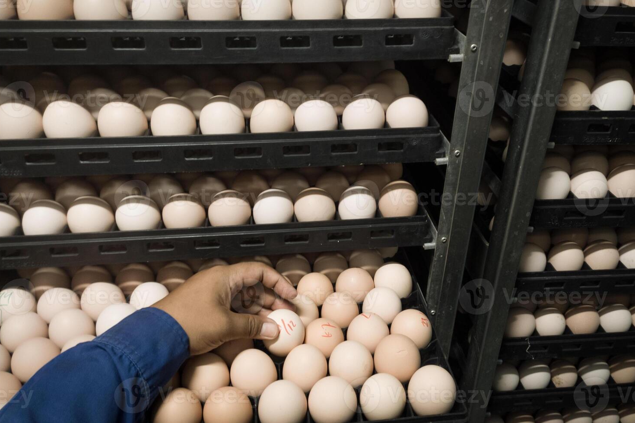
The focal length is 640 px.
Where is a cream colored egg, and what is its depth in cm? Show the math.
Location: (68, 121)
Edges: (42, 117), (95, 125)
Size in pixels = sqrt((95 - 42)^2 + (125 - 117)^2) = 54 px
Actual size: about 4.6 cm
Depth = focal length * actual size / size in pixels = 640 * 4.6 / 54 = 54.5 cm
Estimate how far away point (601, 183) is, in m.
0.63
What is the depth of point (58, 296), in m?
0.62
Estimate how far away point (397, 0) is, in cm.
56.8
